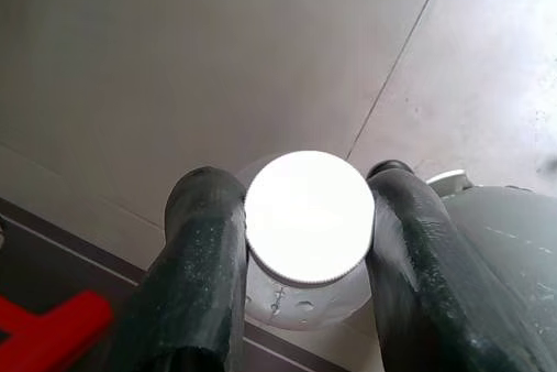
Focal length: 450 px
1. Tell me if the white lid at (x=308, y=215) would slide into a 10 millimetres opening without touching the sides. Write 1 for yes and 0 for no.
0
2. distance from camera to the white lid at (x=308, y=215)? A rough figure will do. Don't use digits.
Ninety millimetres.
